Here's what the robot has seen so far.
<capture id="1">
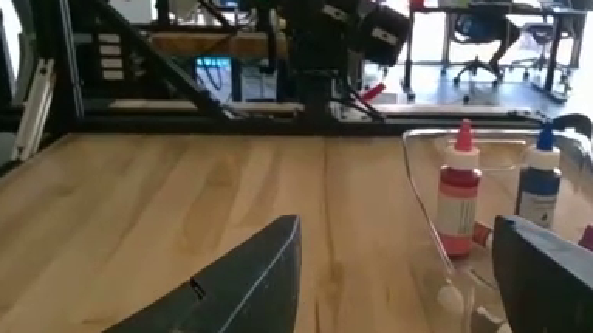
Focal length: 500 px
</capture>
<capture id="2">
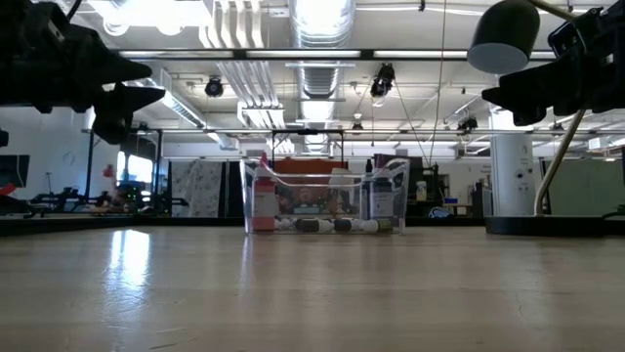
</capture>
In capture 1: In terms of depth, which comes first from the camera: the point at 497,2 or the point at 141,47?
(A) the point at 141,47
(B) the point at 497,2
A
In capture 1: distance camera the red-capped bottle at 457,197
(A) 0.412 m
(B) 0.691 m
A
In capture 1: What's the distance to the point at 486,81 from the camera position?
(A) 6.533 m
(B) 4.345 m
B
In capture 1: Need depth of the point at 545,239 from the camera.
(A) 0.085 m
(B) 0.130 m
A
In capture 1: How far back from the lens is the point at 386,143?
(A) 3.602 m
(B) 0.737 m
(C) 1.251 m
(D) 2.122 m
B
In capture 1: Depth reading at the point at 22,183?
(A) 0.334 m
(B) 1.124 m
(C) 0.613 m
C
